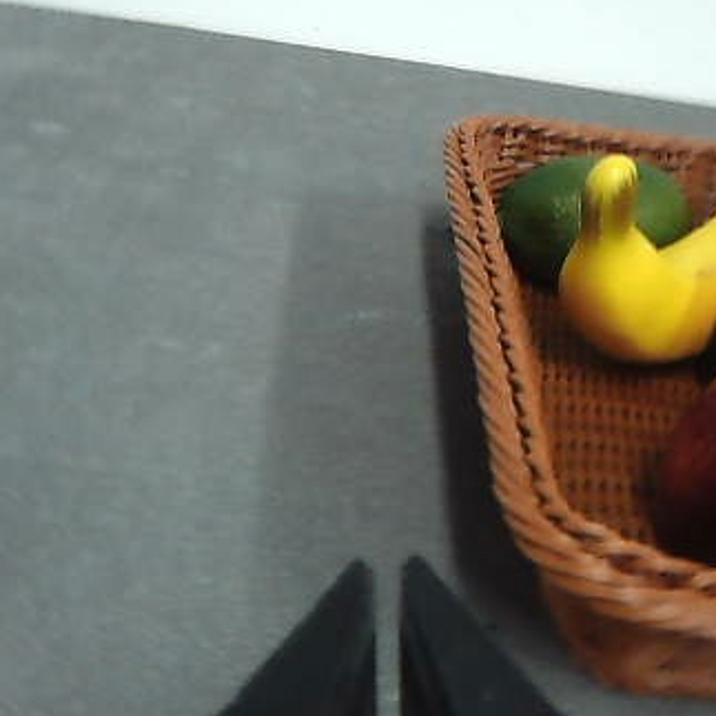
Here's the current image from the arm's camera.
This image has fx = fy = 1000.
Q: Reading this image like a line of English text, which would you reach first, the banana near (646, 302) or the green fruit near (537, 202)?
A: The green fruit.
Q: Moving the green fruit near (537, 202) away from the photo's centre by pushing: which side is the pusher on, left or right?
A: Left.
